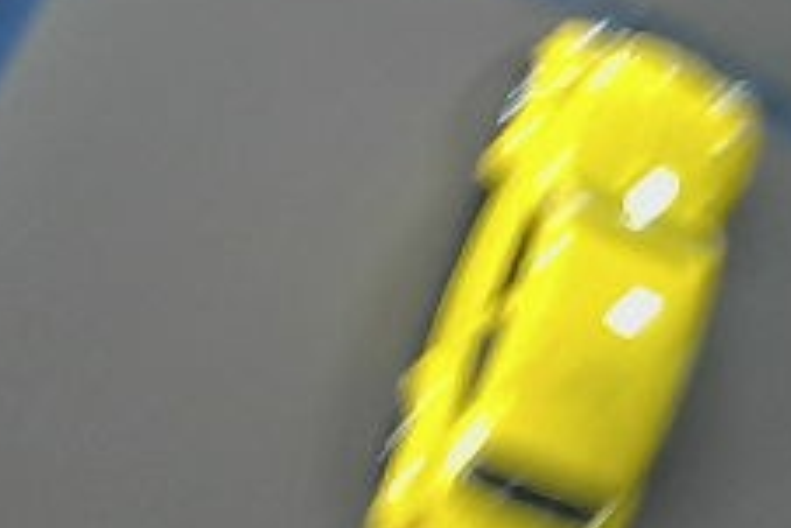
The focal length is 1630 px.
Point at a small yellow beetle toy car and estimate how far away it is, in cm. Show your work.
Pixel: (540, 389)
Edge pixels: (450, 286), (687, 371)
Apparent size = sqrt((687 - 450)^2 + (371 - 286)^2) = 252 px
True size: about 4.8 cm
Depth = focal length * true size / apparent size = 1630 * 4.8 / 252 = 31.0 cm
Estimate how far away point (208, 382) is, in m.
0.31
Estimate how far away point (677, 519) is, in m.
0.33
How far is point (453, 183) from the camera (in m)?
0.33
